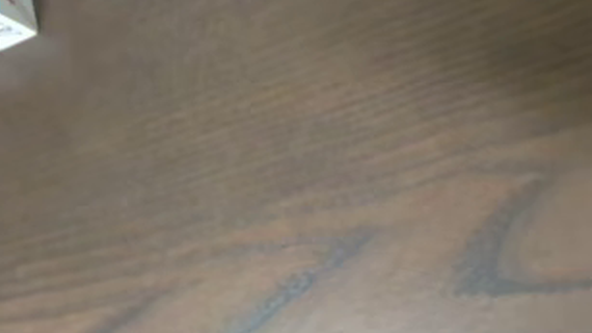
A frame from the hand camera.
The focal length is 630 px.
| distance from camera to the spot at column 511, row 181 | 265 mm. |
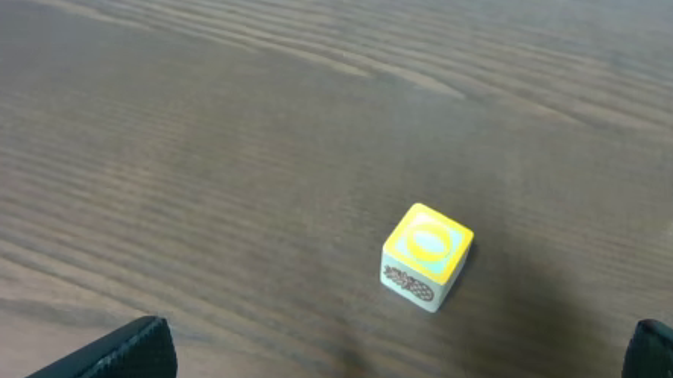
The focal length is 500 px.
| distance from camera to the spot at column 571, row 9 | 357 mm. |
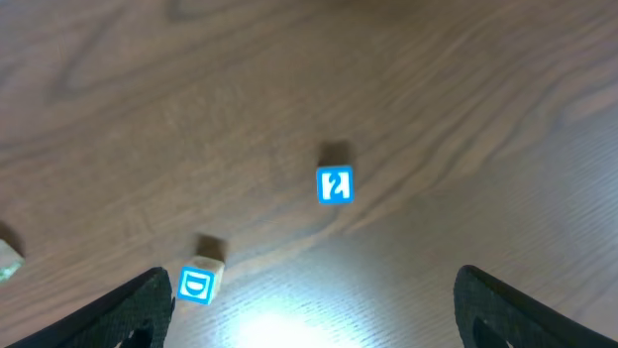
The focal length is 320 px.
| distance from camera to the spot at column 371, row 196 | 302 mm. |
